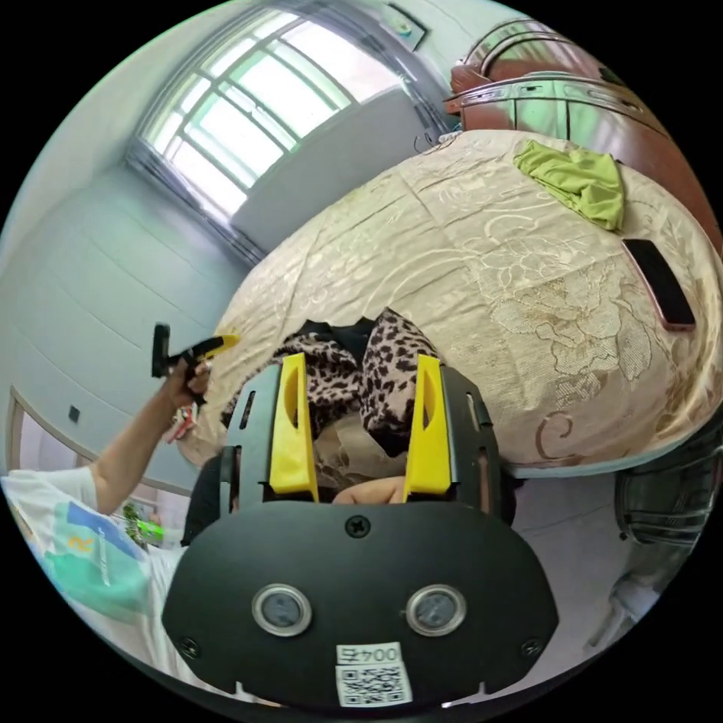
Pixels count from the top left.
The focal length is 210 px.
(1) camera to the surface at column 353, row 291 distance pls
1: 829 mm
2: 418 mm
3: 589 mm
4: 297 mm
Solution: 3
(2) Work out how far the surface at column 346, row 218 is from the camera's viewpoint.
1: 288 mm
2: 1965 mm
3: 1036 mm
4: 547 mm
Solution: 3
(3) What's the as-the-crow-flies distance from the surface at column 490, row 208 to the surface at column 346, row 218?
1: 827 mm
2: 1477 mm
Solution: 1
